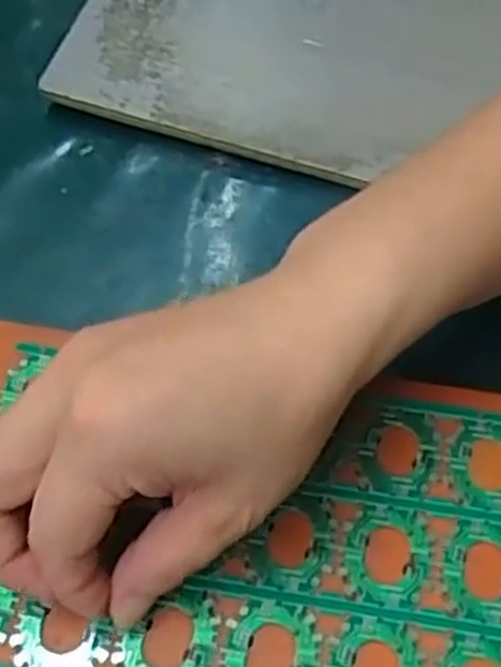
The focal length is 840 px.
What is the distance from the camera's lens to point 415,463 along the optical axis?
1.014 ft

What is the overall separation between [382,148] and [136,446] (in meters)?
0.223

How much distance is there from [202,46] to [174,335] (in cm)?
23.1

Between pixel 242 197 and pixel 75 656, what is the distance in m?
0.213

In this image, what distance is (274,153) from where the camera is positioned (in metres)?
0.398

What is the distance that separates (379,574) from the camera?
28.9cm

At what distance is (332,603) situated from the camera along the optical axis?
285 millimetres

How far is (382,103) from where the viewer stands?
1.315 feet

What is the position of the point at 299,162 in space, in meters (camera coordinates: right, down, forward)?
(0.023, -0.081, 0.396)

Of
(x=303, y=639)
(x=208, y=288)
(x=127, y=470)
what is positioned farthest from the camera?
(x=208, y=288)

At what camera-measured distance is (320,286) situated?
25.2 cm

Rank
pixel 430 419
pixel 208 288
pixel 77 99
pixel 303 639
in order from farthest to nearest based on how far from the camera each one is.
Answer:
pixel 77 99
pixel 208 288
pixel 430 419
pixel 303 639

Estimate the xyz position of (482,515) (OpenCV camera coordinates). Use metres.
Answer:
(0.083, 0.065, 0.298)

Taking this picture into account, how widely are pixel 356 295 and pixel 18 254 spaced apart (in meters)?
0.196

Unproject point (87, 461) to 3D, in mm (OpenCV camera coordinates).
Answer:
(-43, 34, 228)

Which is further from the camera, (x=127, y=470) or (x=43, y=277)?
(x=43, y=277)

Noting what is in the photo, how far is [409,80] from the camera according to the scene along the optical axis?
0.406 meters

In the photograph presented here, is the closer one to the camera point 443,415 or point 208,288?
point 443,415

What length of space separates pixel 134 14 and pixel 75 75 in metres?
0.050

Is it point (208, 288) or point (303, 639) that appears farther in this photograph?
point (208, 288)

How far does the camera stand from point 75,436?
228mm

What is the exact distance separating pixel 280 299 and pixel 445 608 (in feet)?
0.397

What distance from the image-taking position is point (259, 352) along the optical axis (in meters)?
0.240
